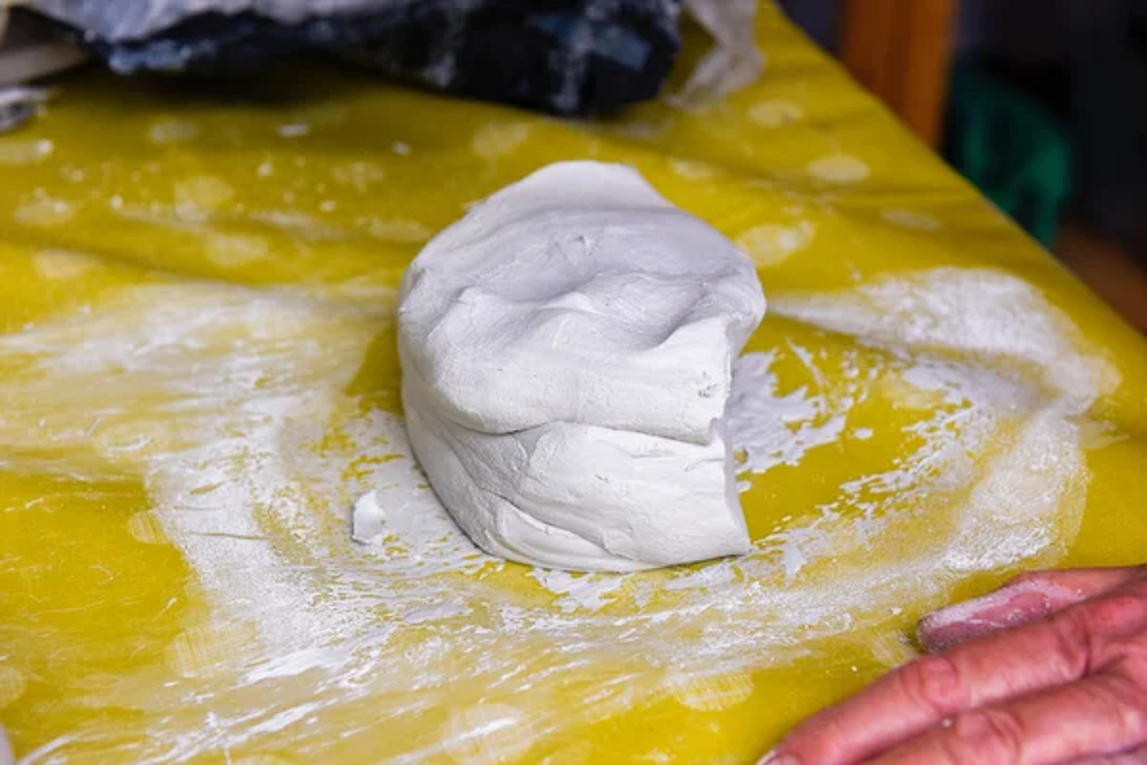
Compare the spot at pixel (117, 404) with the white clay scrap at (582, 373): which one is closer to the camera? Answer: white clay scrap at (582, 373)
Need depth of the spot at pixel (331, 597) from the camera. Use millimeters. Just the number. Answer: 559
The spot at pixel (251, 370) from the white clay scrap at (582, 373), distance in millimeters? Just the number. Answer: 172
From this vantage point, how far off is the spot at pixel (86, 482) in millimeters? Just the number. Answer: 606
